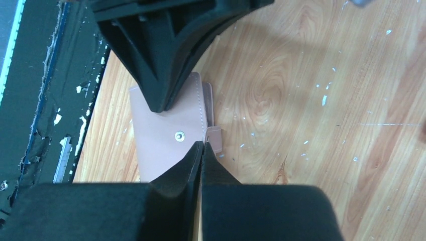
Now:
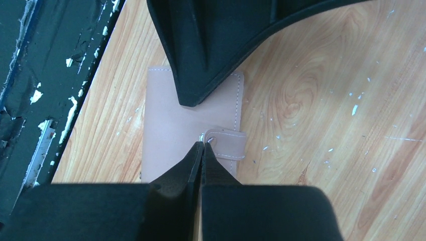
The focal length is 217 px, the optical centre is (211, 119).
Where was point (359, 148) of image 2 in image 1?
[336, 138]
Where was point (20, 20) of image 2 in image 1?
[44, 62]
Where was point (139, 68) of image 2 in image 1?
[130, 86]
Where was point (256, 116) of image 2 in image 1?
[230, 116]
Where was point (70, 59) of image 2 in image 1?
[79, 87]
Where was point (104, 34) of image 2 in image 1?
[102, 63]
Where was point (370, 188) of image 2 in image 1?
[355, 178]
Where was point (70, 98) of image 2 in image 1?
[80, 118]
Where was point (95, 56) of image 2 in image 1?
[97, 82]
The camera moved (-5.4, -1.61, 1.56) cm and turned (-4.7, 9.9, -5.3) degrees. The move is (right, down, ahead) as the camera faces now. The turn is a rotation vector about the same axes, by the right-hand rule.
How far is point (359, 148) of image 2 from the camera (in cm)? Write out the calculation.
In image 1: (336, 138)
Lens distortion: small
Corrected for the turn = (336, 138) rotated by (4.7, -9.9, 5.3) degrees = (288, 128)
Shift in x = 288 - 359 = -71 px
Pixels from centre = 288 - 211 = 77 px
Depth = (focal length * move right - pixels from centre * move ahead) / shift = (217 * (-5.4) - 77 * 1.56) / (-71) = (-1171.8 - 120.12) / (-71) = -1291.92 / (-71) = 18.2 cm
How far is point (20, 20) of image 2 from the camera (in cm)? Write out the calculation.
In image 1: (44, 62)
Lens distortion: small
Corrected for the turn = (44, 62) rotated by (4.7, -9.9, 5.3) degrees = (-24, 10)
Shift in x = -24 - 20 = -44 px
Pixels from centre = -24 - 211 = -235 px
Depth = (focal length * move right - pixels from centre * move ahead) / shift = (217 * (-5.4) - (-235) * 1.56) / (-44) = (-1171.8 - (-366.6)) / (-44) = -805.2 / (-44) = 18.3 cm
